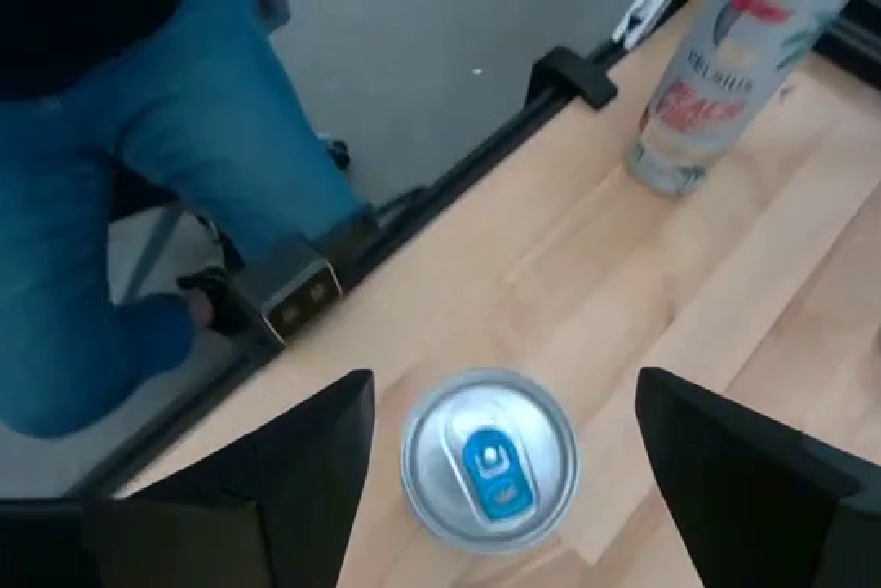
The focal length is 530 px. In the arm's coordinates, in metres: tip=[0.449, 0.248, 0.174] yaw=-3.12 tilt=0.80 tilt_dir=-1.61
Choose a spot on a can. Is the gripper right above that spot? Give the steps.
Can: pixel (490, 451)
Going straight down, the gripper lands at: (490, 431)
Error right in the picture ≈ 0.001 m
Error up in the picture ≈ -0.006 m
Picture right, in the arm's axes = (cos(yaw), sin(yaw)) = (cos(-3.12), sin(-3.12)) = (-1.000, -0.022)
Picture up, in the arm's axes = (-sin(yaw), cos(yaw)) = (0.022, -1.000)
Move = error right * picture right + error up * picture up = 0.001 * (-1.000, -0.022) + (-0.006) * (0.022, -1.000) = (-0.001, 0.006) m
Target = tip + move = (0.449, 0.248) + (-0.001, 0.006) = (0.448, 0.254) m
Length of the move = sqrt((-0.001)^2 + 0.006^2) = 0.006 m
Lined up (within 0.02 m)? 0.006 < 0.02, so yes
